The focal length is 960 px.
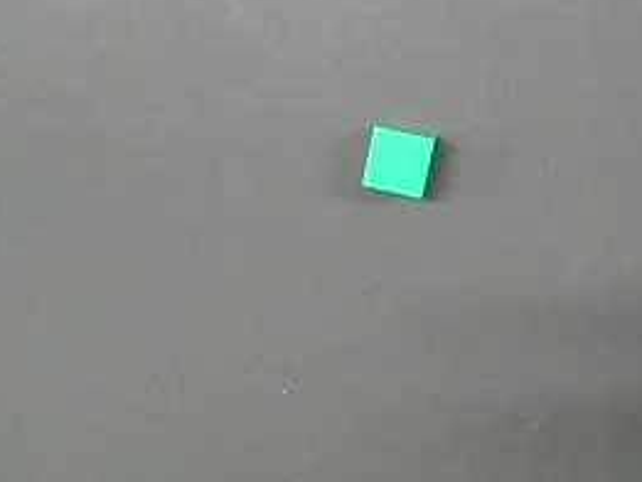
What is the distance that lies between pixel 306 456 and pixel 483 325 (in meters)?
0.14

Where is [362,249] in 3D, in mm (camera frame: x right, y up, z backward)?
(27, -5, -589)

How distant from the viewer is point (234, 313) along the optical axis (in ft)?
2.00

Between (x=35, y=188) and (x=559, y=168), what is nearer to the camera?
(x=559, y=168)

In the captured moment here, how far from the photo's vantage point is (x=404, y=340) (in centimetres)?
59.6

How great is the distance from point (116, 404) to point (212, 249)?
0.12m

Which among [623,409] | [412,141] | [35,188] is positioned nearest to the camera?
[412,141]

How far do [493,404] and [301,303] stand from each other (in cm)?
13.6

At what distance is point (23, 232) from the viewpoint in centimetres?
62.4

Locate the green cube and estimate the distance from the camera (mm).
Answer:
(399, 158), 543 mm

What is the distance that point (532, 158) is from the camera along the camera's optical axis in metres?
0.56

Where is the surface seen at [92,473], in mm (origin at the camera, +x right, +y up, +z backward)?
(-145, -150, -648)

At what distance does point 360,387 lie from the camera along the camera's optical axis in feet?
1.99

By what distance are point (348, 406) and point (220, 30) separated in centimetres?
24.4

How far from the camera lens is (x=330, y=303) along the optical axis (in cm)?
59.9

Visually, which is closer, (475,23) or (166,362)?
(475,23)

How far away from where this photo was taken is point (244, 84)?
0.58 metres

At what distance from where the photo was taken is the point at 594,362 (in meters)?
0.58
